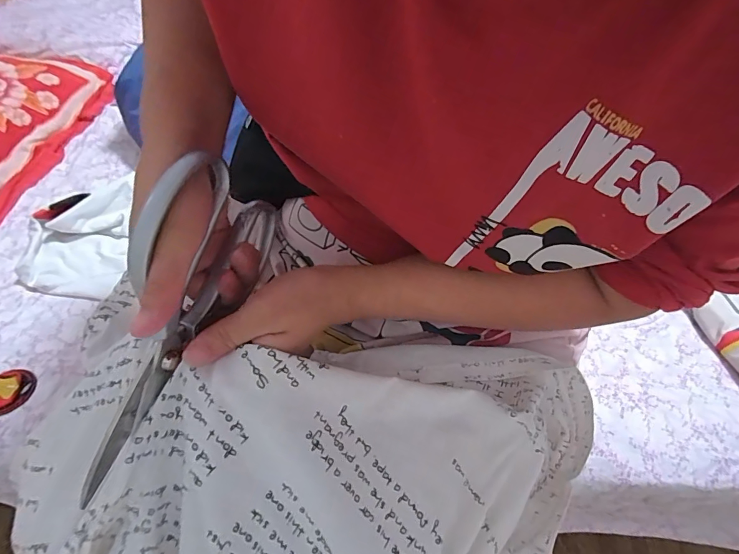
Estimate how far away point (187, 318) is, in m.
0.25
